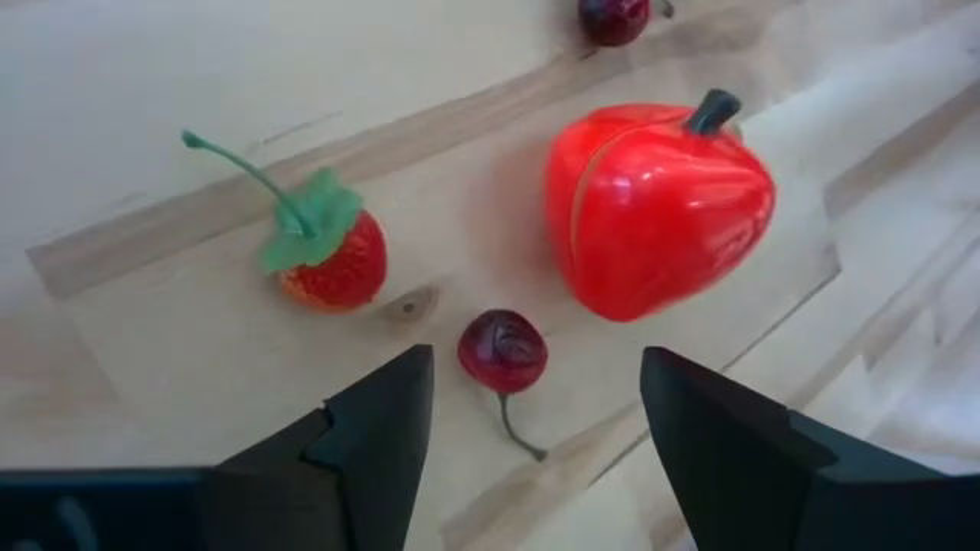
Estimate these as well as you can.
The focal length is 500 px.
> To separate the strawberry @ x=331, y=251 from the big red glossy fruit @ x=656, y=207 by inserting the gripper between them, on which side of the strawberry @ x=331, y=251 does it enter in the image, right or left?
right
> Turn this picture upside down. Is the strawberry @ x=331, y=251 then on the left or right of the big red glossy fruit @ x=656, y=207?
right
